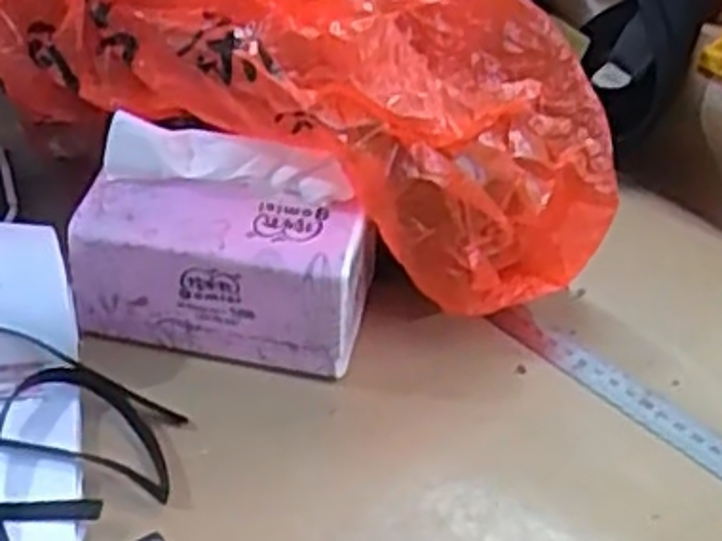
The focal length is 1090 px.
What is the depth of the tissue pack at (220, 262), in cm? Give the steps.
Endpoints: (68, 223), (369, 284)
True span ≈ 15.7 cm
Apparent span = √((369 − 68)² + (284 − 223)²) = 307 px
Distance = focal length × true span / apparent span = 1090 × 15.7 / 307 = 55.7 cm
